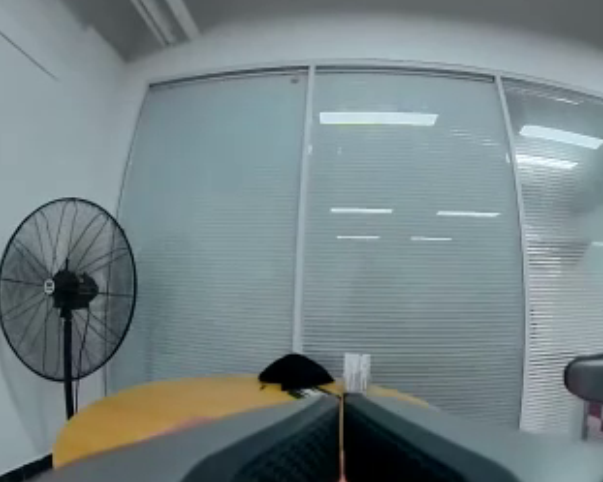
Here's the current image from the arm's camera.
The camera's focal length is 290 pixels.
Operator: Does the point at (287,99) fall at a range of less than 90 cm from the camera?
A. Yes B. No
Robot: B. No
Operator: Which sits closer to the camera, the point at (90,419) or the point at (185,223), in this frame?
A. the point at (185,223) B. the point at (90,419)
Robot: B. the point at (90,419)
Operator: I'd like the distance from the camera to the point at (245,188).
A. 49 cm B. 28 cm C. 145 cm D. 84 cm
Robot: C. 145 cm
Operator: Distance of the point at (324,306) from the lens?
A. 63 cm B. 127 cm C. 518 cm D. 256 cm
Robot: B. 127 cm
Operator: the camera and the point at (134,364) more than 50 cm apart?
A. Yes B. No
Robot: A. Yes
